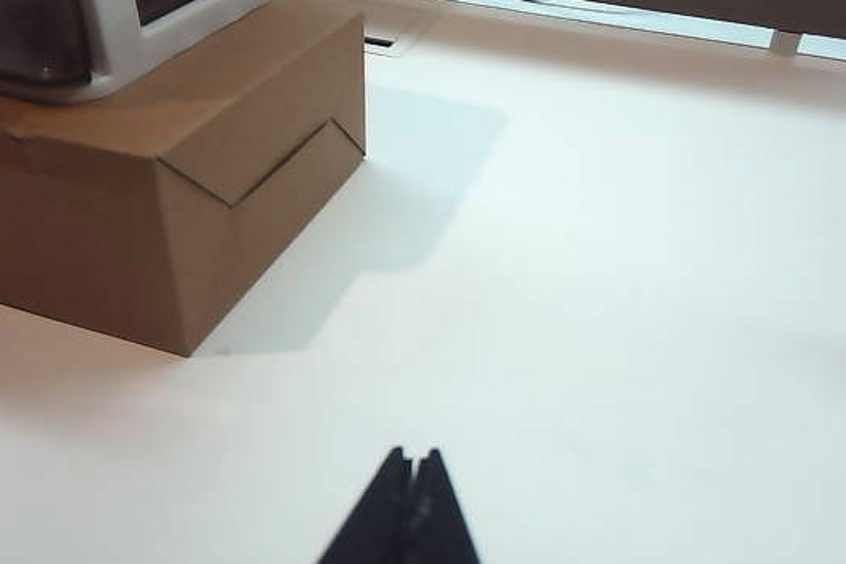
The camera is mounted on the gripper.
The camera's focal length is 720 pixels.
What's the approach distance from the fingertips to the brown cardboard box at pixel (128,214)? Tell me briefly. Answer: Still 14.5cm.
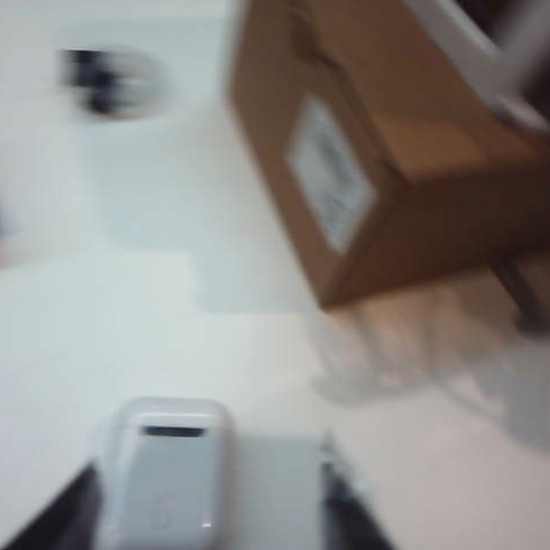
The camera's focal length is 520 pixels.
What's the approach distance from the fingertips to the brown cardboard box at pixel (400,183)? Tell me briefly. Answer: Still 11.1cm.
